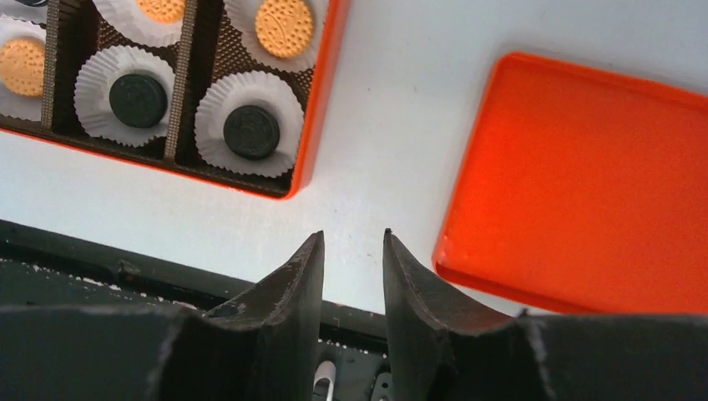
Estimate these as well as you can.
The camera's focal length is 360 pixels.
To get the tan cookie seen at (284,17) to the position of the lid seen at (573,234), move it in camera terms 25.1cm right, 17.6cm down and 3.2cm forward.
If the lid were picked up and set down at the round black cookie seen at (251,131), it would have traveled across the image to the left.
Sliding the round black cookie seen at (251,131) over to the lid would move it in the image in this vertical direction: down.
